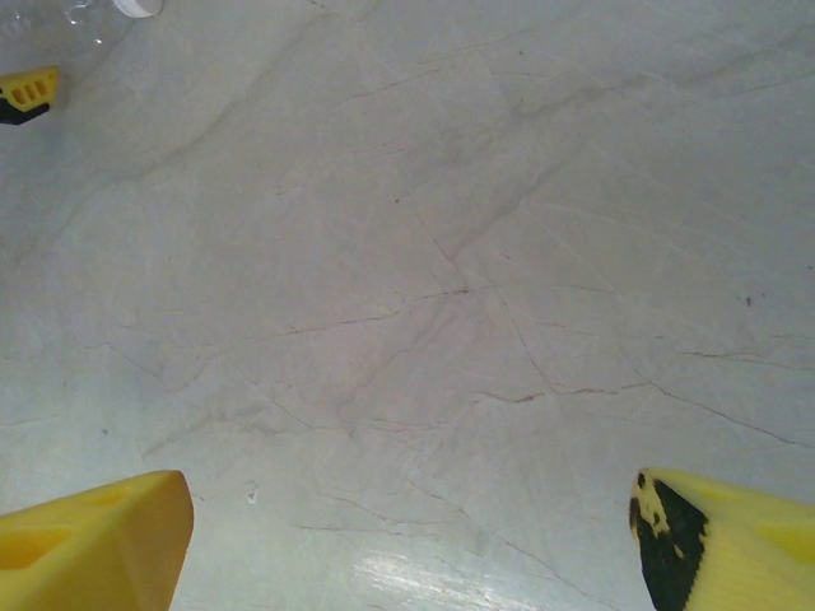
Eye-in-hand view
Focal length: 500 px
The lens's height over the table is 20.9 centimeters.
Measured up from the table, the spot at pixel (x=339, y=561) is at 0.0 centimeters.
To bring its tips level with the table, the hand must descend 12.3 centimeters.
